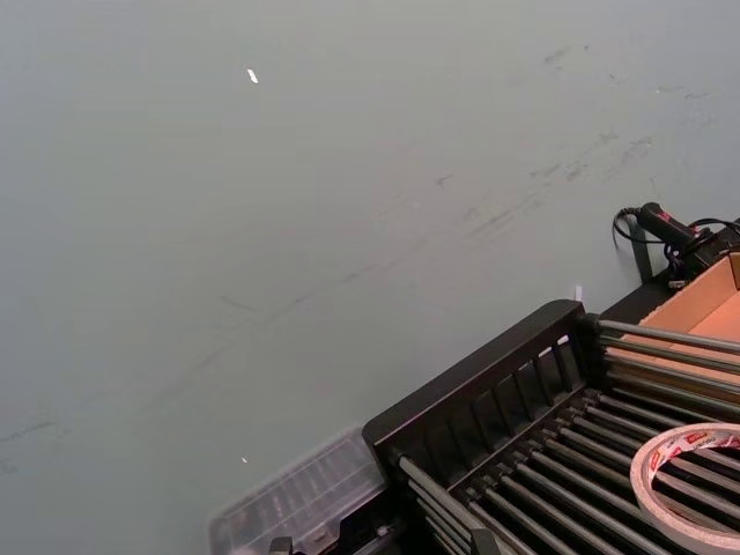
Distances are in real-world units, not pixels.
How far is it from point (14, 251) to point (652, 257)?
663mm

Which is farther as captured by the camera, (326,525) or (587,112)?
(587,112)

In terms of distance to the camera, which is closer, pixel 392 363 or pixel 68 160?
pixel 68 160

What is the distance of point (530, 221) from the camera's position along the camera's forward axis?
497 mm

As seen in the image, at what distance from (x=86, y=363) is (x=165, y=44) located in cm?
25.6

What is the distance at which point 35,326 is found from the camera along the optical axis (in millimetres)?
351

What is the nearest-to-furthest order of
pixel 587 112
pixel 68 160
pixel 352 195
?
pixel 68 160 < pixel 352 195 < pixel 587 112

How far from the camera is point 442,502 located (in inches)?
11.73

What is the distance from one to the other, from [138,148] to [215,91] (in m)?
0.073

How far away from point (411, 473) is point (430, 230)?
222 mm

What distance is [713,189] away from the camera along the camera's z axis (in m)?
0.611

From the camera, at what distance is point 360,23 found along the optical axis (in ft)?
1.227

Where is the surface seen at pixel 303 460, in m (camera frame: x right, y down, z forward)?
(-0.068, 0.177, 0.441)

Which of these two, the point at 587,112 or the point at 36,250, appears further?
the point at 587,112

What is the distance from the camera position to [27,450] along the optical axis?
0.368 metres

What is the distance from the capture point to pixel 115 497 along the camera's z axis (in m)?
0.395

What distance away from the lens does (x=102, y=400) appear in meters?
0.376

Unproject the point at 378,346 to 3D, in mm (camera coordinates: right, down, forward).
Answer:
(5, 67, 449)

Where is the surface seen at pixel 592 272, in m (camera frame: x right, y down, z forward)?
(0.262, -0.007, 0.547)

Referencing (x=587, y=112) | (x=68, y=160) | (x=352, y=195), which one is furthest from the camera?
(x=587, y=112)

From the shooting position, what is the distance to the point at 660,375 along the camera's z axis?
0.364 metres

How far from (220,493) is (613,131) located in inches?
22.27

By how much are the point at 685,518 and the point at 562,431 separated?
131 mm
